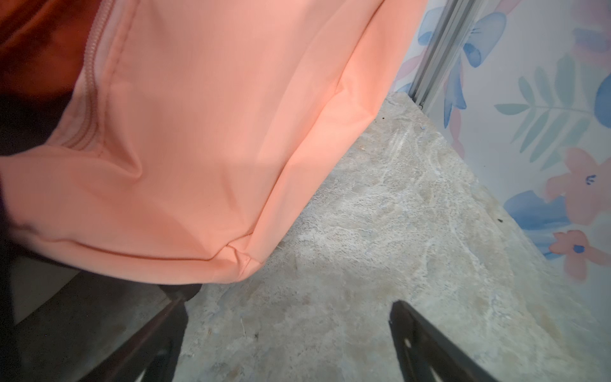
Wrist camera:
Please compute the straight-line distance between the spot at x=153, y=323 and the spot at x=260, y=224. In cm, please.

~6.8 centimetres

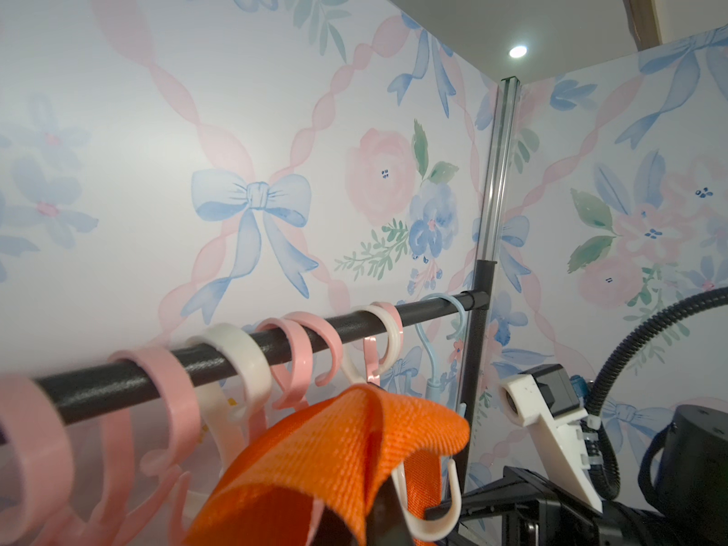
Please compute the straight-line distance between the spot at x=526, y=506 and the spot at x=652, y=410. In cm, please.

~48.8 centimetres

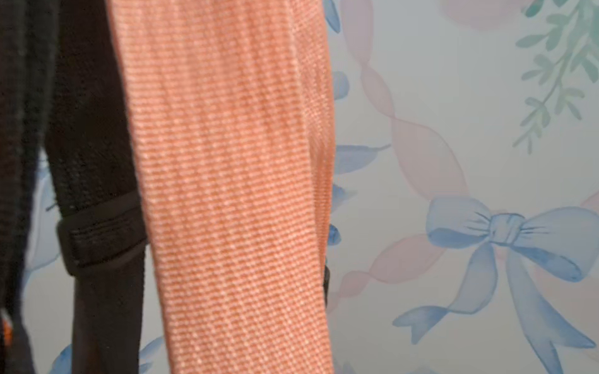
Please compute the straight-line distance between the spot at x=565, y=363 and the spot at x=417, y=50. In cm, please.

~31.1 centimetres

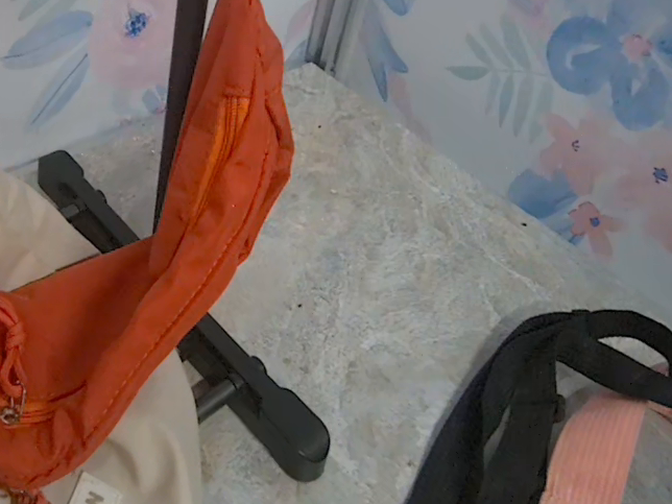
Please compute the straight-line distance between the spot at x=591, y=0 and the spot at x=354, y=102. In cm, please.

~21.6 centimetres

